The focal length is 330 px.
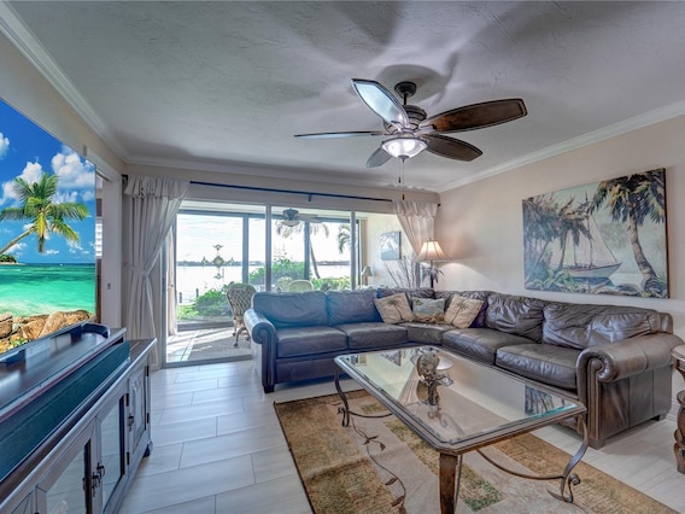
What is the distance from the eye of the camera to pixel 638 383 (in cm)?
228

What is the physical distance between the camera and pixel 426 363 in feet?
7.37

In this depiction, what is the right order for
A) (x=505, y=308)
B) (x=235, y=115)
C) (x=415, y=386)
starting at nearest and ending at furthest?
(x=415, y=386), (x=235, y=115), (x=505, y=308)

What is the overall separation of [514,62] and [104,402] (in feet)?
9.35

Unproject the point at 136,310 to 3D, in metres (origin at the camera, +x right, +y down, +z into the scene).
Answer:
(-2.35, 0.62, 3.89)

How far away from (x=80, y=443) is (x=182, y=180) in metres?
3.52

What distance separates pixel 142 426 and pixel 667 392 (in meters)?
3.80

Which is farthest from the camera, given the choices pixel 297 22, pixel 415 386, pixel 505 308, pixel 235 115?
pixel 505 308

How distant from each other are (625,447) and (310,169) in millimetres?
4095

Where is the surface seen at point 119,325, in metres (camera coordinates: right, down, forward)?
(-2.47, 0.76, 3.79)

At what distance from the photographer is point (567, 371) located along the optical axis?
93.0 inches

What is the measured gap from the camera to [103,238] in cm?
365

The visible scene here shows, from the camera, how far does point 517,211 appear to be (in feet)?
13.1

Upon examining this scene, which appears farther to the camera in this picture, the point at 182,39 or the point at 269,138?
the point at 269,138

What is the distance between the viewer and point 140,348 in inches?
86.5

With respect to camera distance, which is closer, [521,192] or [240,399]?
[240,399]

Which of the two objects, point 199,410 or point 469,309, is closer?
point 199,410

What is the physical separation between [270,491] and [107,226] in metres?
3.27

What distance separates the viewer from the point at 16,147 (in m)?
1.41

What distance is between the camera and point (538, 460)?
6.68 ft

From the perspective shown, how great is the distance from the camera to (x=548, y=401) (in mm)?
1771

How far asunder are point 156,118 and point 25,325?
2147 millimetres

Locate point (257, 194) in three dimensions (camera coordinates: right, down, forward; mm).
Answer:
(-1137, -840, 4499)
